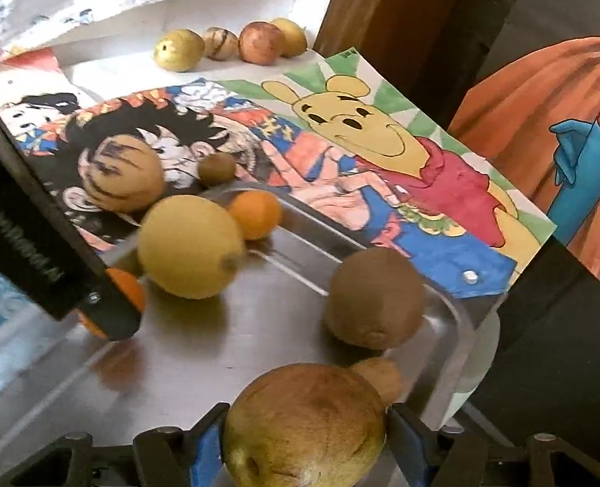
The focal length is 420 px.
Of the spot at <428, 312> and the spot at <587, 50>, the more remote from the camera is the spot at <587, 50>.
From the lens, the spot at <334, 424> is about 10.6 cm away.
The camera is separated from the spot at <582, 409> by 69.3 cm.
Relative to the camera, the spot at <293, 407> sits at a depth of 10.8 cm.
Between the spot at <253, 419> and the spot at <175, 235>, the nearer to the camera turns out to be the spot at <253, 419>.
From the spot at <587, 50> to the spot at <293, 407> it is 70.7 cm.
